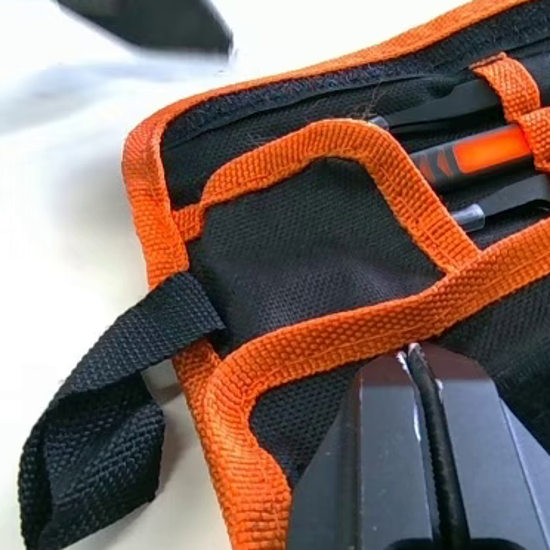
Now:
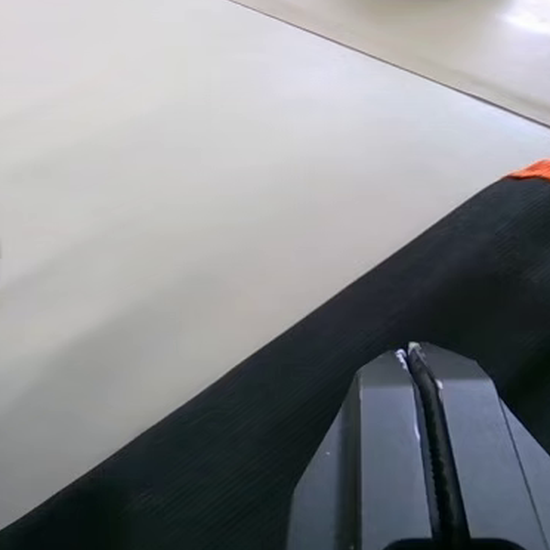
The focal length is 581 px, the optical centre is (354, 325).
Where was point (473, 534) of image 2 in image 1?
on the gripper
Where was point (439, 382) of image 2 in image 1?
on the gripper
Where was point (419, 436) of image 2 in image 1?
on the gripper
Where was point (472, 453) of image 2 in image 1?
on the gripper
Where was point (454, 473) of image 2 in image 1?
on the gripper
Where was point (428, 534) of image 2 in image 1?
on the gripper
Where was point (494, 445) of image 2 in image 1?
on the gripper
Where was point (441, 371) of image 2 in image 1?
on the gripper
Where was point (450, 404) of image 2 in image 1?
on the gripper
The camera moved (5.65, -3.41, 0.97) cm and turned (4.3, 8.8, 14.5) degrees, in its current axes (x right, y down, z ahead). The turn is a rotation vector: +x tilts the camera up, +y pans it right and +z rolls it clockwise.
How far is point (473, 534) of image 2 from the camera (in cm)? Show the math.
Same point in image 1: it moves with the camera, so can't triangulate
Depth by eye ≈ 5.7 cm
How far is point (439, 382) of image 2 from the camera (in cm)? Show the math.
Same point in image 1: it moves with the camera, so can't triangulate
Depth by eye ≈ 7.8 cm
